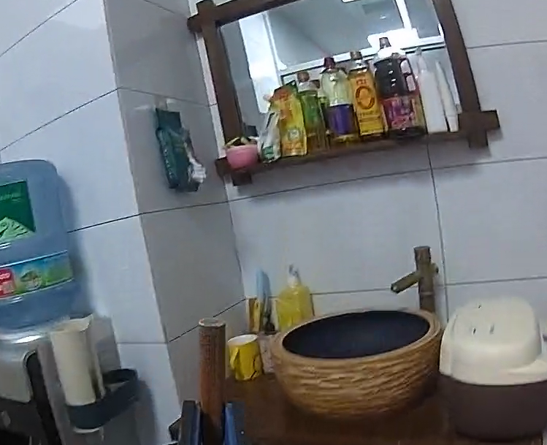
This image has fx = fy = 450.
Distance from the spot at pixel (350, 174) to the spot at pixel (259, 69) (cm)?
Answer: 40.6cm
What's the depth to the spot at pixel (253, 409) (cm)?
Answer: 95.9cm
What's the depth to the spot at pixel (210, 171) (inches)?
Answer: 50.2in
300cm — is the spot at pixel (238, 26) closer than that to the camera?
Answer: Yes
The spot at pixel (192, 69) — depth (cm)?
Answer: 127.0cm
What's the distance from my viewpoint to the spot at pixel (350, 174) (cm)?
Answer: 119.0cm
